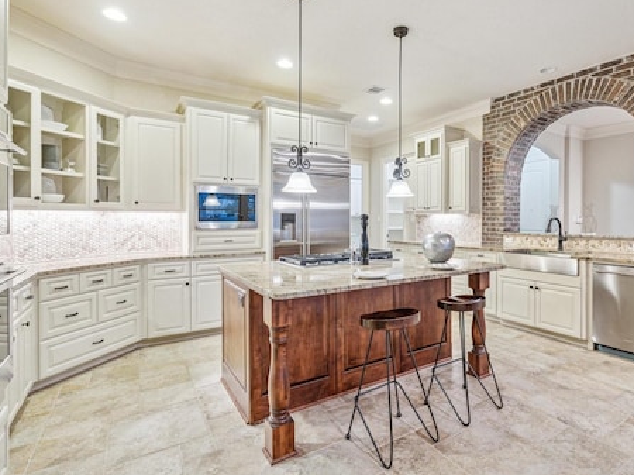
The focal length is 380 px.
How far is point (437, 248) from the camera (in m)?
2.82
